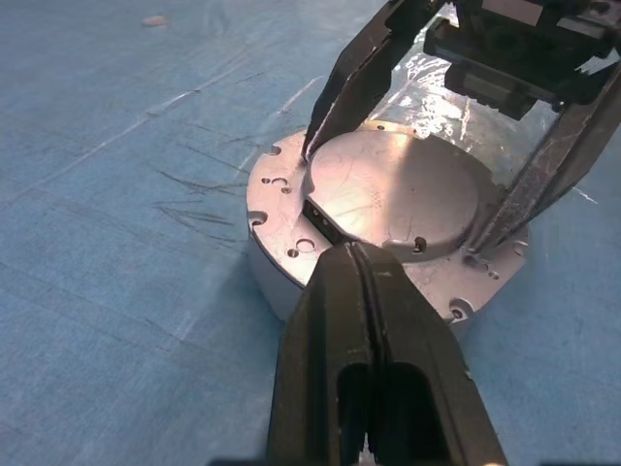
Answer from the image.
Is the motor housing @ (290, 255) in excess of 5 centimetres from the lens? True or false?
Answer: true
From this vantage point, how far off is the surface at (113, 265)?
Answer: 15.9 centimetres
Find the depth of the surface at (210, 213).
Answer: 18.2 centimetres
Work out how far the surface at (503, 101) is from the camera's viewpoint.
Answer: 14.5 centimetres
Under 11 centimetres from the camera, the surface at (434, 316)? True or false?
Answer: true
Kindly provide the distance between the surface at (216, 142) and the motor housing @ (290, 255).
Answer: 13.2 centimetres
